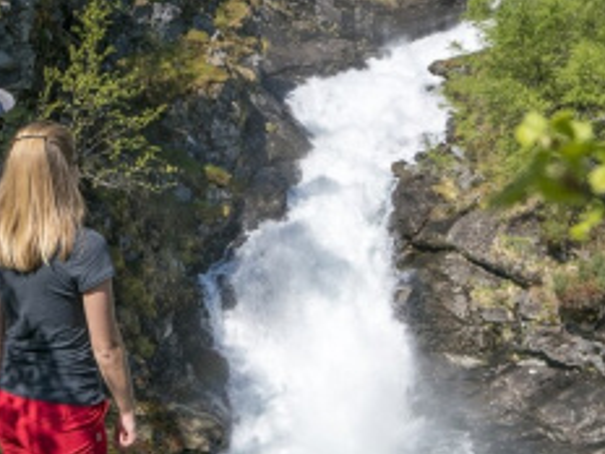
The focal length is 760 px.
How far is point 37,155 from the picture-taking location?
3.37 m

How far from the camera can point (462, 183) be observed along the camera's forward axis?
25.6m

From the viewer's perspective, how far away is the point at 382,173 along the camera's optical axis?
2734cm

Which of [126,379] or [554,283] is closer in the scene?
[126,379]

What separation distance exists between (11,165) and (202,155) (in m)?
20.2

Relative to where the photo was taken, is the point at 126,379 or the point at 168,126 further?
the point at 168,126

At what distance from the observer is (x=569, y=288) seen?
19.8m

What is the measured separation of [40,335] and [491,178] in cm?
2265

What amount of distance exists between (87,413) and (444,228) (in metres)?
21.2

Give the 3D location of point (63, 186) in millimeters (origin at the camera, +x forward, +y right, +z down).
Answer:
(3406, -1096, -186)

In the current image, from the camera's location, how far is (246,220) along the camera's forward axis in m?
24.2

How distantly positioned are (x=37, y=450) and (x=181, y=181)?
62.6ft

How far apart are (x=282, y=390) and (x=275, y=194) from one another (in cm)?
748

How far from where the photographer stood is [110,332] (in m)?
3.37

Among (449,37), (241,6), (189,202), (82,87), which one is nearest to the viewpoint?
(82,87)

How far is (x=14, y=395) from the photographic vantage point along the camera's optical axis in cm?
341

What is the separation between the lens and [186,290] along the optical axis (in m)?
20.6

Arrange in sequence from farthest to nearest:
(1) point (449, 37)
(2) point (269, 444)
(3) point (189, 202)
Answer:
(1) point (449, 37)
(3) point (189, 202)
(2) point (269, 444)

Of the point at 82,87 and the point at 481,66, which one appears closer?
the point at 82,87

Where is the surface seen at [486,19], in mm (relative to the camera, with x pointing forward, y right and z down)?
(25119, 6014, -6860)

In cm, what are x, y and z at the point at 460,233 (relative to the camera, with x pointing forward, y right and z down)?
(2327, 475, 18)

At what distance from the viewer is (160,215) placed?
20.5 metres

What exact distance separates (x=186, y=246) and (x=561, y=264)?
10.3m
